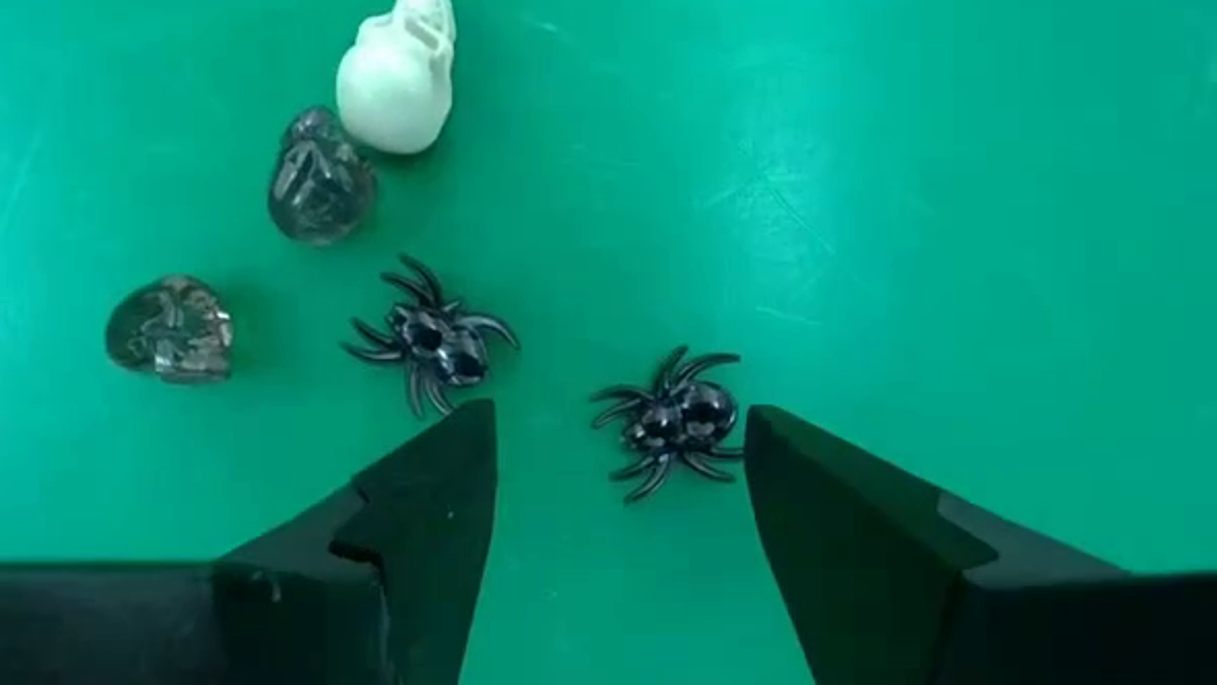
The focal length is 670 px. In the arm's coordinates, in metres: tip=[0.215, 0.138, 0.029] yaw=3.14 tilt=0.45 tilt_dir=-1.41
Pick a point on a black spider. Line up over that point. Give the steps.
Black spider: at (675, 421)
Spot straight below the gripper: (630, 423)
Gap right in the image ≈ 0.008 m
Gap up in the image ≈ 0.000 m
Image right, in the arm's axes = (cos(yaw), sin(yaw)) = (cos(3.14), sin(3.14)) = (-1.000, 0.002)
Image up, in the arm's axes = (-sin(yaw), cos(yaw)) = (-0.002, -1.000)
Move = gap right * image right + gap up * image up = 0.008 * (-1.000, 0.002) + 0.000 * (-0.002, -1.000) = (-0.008, 0.000) m
New position = tip + move = (0.215, 0.138) + (-0.008, 0.000) = (0.207, 0.138) m
Length of the move = sqrt((-0.008)^2 + 0.000^2) = 0.008 m
Lined up already (within 0.02 m)? 0.008 < 0.02, so yes
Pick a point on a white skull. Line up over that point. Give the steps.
White skull: at (403, 77)
Spot straight below the gripper: (630, 423)
Gap right in the image ≈ -0.037 m
Gap up in the image ≈ 0.058 m
Image right, in the arm's axes = (cos(yaw), sin(yaw)) = (cos(3.14), sin(3.14)) = (-1.000, 0.002)
Image up, in the arm's axes = (-sin(yaw), cos(yaw)) = (-0.002, -1.000)
Move = gap right * image right + gap up * image up = -0.037 * (-1.000, 0.002) + 0.058 * (-0.002, -1.000) = (0.037, -0.058) m
New position = tip + move = (0.215, 0.138) + (0.037, -0.058) = (0.252, 0.080) m
Length of the move = sqrt(0.037^2 + (-0.058)^2) = 0.069 m
Lined up already (within 0.02 m)? 0.069 >= 0.02, so no
